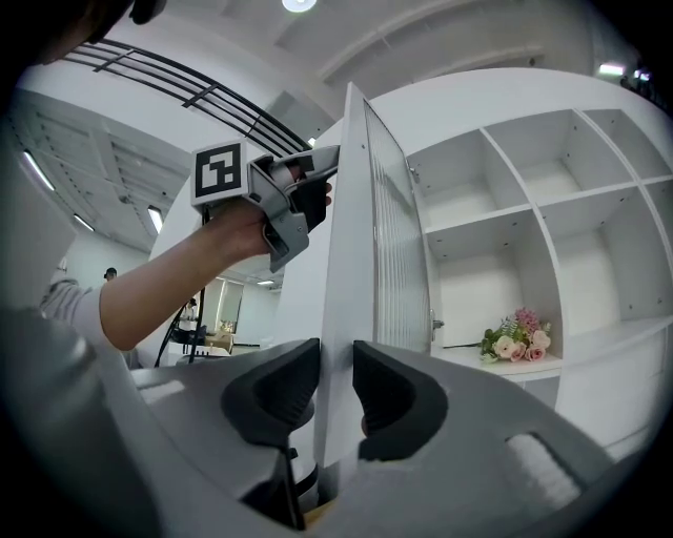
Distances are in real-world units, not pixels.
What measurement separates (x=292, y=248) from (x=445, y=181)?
66.2 centimetres

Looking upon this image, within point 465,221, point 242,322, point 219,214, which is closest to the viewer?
point 219,214

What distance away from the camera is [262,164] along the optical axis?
0.14m

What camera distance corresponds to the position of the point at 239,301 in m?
4.42

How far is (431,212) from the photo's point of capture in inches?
22.70

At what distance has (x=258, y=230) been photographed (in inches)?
6.59

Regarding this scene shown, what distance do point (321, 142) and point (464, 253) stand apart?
208.2cm

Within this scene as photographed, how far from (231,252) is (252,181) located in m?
0.08

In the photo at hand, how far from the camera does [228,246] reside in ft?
0.51

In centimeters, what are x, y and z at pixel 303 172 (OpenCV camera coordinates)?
(-3.9, -10.6, 16.5)

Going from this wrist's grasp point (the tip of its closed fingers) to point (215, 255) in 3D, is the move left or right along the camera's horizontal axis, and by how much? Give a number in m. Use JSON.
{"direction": "left", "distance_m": 0.127}

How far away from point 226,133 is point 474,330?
220.3 centimetres

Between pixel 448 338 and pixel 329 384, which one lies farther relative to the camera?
pixel 448 338

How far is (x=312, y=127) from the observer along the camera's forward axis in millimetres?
2610

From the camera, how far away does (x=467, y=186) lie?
0.49 metres

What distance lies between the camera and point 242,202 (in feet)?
0.49

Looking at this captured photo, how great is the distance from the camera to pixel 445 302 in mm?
464

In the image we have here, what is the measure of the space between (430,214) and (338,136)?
4.912ft

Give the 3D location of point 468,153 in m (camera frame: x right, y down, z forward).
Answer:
(0.445, -0.380, 0.380)

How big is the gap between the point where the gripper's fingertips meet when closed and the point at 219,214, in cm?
16.9

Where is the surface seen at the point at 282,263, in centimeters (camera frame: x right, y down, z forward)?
(-6.5, -0.3, 18.2)

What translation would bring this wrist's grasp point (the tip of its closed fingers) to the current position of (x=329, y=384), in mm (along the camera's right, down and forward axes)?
(2, 30, -10)

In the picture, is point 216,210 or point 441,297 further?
point 441,297

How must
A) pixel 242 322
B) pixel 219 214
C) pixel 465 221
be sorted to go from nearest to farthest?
1. pixel 219 214
2. pixel 465 221
3. pixel 242 322

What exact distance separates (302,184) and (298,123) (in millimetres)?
3694

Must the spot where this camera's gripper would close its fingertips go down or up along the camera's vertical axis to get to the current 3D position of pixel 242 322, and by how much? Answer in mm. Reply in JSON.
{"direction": "down", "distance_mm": 1668}

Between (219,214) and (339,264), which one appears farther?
(219,214)
